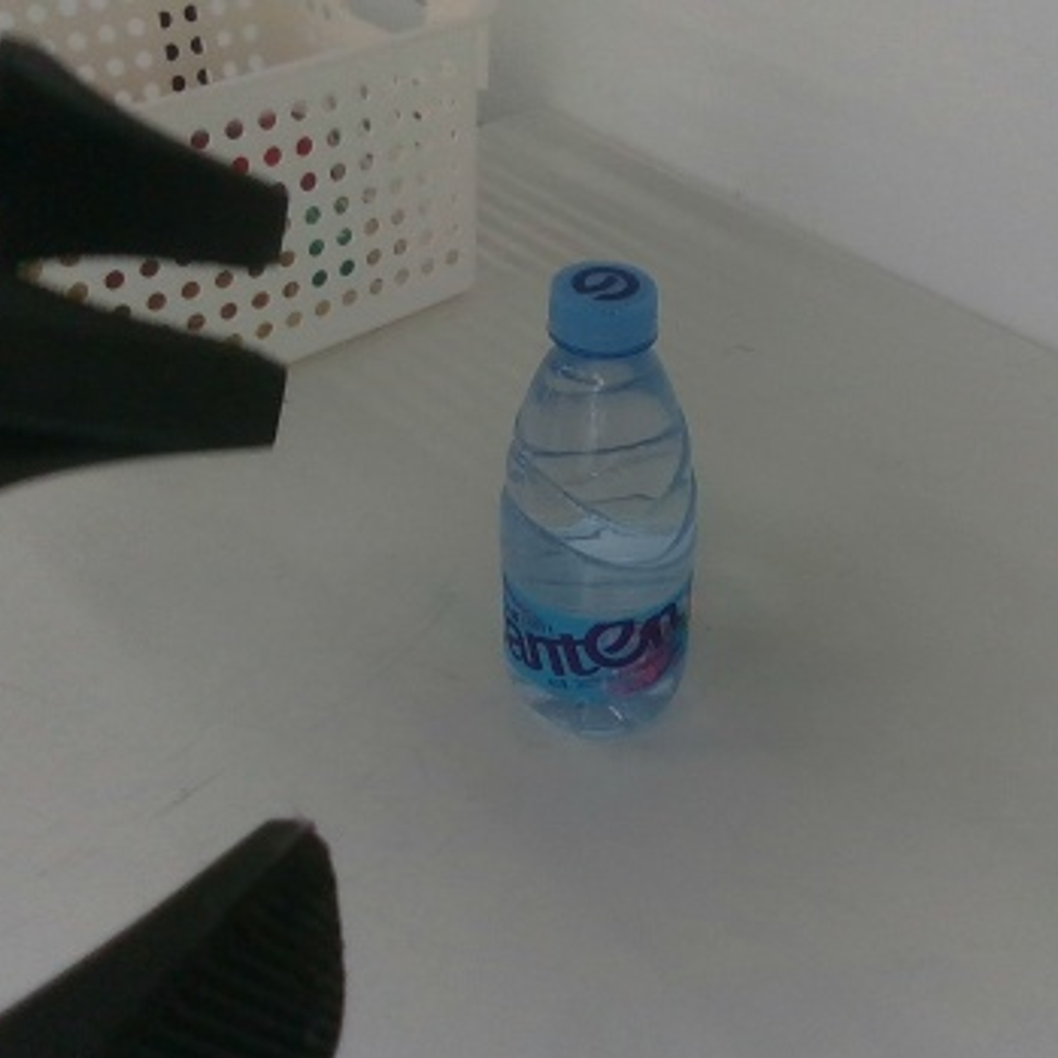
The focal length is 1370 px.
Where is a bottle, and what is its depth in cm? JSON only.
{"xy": [598, 501], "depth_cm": 41.2}
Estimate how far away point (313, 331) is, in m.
0.650
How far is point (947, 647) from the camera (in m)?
0.517
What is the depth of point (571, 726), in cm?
47.4
